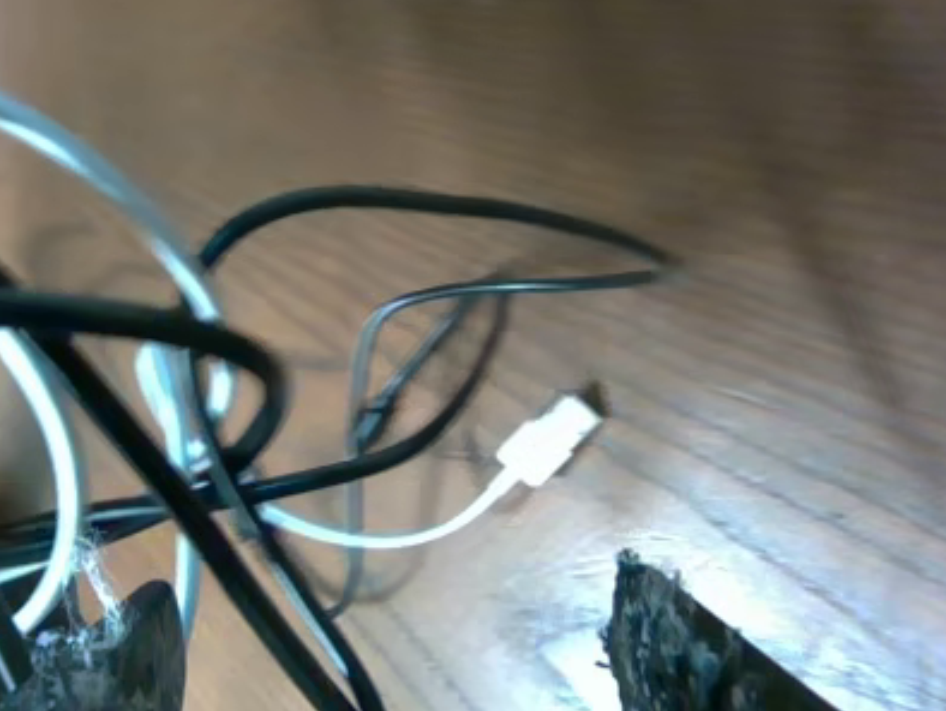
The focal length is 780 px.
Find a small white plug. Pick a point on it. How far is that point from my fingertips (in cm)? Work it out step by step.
Where the fingertips would meet: at (373, 662), depth ≈ 9.5 cm
Small white plug: at (543, 440), depth ≈ 21.8 cm
Ahead = object depth - fingertip depth = 21.8 - 9.5 = 12.3 cm
Right of the fingertips ≈ 4.7 cm
Down from the fingertips ≈ -1.7 cm
Distance = √(ahead² + right² + down²) = √(12.3² + 4.7² + (-1.7)²) = 13.3 cm
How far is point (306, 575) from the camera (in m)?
0.282
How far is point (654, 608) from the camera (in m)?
0.084
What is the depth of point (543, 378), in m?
0.219
